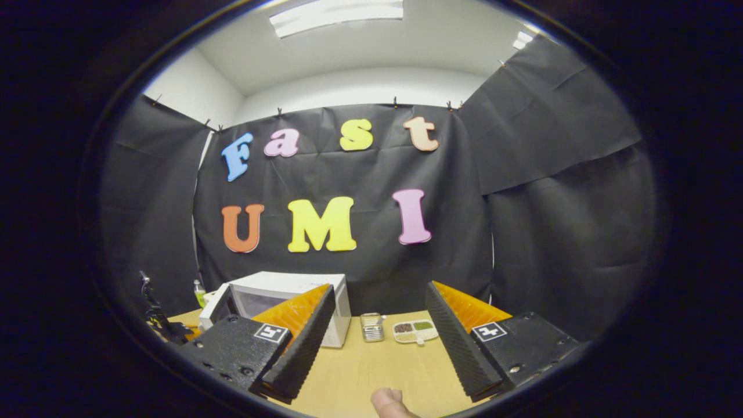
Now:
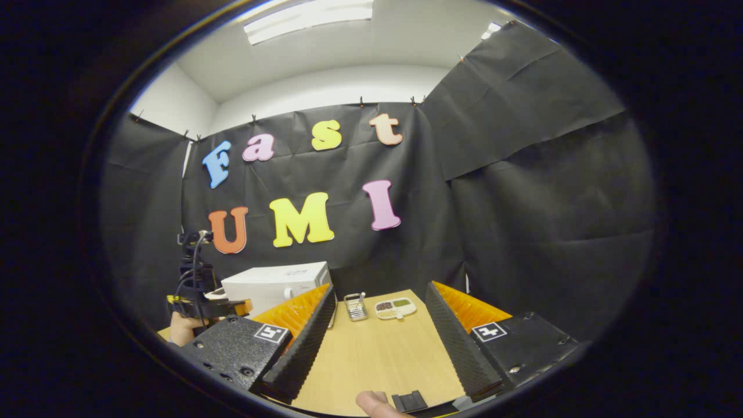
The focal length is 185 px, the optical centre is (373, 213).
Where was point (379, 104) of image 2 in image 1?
[414, 106]
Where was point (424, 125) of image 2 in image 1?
[462, 132]
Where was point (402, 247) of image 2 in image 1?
[429, 264]
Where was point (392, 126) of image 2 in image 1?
[428, 131]
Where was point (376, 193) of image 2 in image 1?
[407, 203]
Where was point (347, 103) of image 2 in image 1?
[380, 102]
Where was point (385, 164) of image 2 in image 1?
[418, 172]
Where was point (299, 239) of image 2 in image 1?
[317, 246]
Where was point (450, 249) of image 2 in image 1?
[479, 269]
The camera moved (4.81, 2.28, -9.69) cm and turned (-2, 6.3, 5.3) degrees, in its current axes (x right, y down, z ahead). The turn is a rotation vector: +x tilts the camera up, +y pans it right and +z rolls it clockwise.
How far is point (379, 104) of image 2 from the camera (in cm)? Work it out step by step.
Match in image 1: (414, 106)
Lens distortion: too large to triangulate
Depth ≈ 119.9 cm
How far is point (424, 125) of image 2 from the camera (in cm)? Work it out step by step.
Match in image 1: (462, 132)
Lens distortion: too large to triangulate
Depth ≈ 116.8 cm
